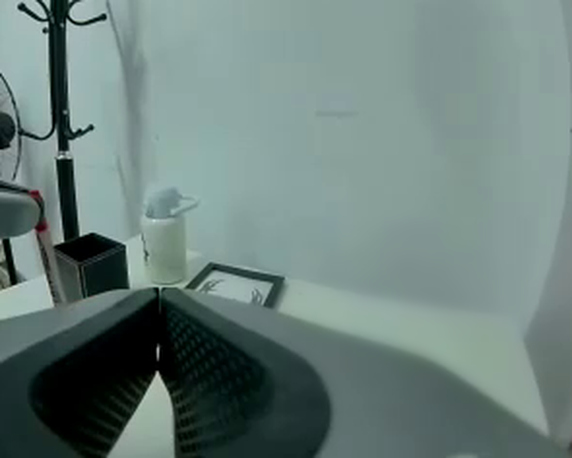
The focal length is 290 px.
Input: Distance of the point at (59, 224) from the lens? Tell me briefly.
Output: Its depth is about 104.8 centimetres.
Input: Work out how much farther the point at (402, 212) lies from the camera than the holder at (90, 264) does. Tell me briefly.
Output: Something like 26.5 centimetres.
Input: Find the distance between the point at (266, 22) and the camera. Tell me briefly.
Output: Close to 55.3 centimetres.
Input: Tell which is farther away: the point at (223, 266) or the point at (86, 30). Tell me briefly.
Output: That would be the point at (86, 30).
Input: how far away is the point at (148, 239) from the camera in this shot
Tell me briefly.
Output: It's 48.5 centimetres away.
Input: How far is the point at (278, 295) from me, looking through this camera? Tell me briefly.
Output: Roughly 52.2 centimetres from the viewpoint.
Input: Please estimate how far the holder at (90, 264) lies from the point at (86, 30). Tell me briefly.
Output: It comes to 90.5 centimetres.
